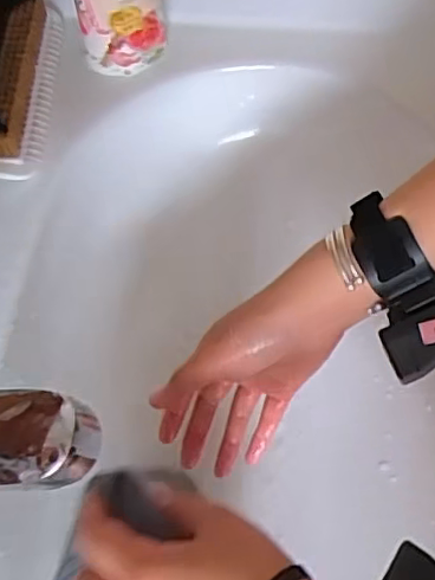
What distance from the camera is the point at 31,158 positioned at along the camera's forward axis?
0.474m

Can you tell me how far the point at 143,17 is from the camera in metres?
0.461

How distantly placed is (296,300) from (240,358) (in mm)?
47

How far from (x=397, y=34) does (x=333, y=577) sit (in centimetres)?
39.0

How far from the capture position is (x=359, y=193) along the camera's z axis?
1.742 ft

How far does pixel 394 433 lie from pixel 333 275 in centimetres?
14.8

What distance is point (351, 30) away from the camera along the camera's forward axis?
1.680ft

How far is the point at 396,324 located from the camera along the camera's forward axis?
38.5 centimetres

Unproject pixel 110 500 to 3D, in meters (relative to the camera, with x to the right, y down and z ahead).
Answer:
(-0.053, 0.105, 0.378)

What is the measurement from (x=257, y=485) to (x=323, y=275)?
0.613 ft

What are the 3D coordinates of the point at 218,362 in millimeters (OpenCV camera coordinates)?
(2, 40, 410)

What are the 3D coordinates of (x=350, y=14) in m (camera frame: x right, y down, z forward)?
(0.109, -0.226, 0.512)

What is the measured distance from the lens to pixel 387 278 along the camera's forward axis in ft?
1.235

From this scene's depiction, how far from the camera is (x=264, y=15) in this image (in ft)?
1.707

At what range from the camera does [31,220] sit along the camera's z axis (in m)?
0.470

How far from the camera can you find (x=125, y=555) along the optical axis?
351mm

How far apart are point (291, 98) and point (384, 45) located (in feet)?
0.285

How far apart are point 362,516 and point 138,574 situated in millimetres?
184
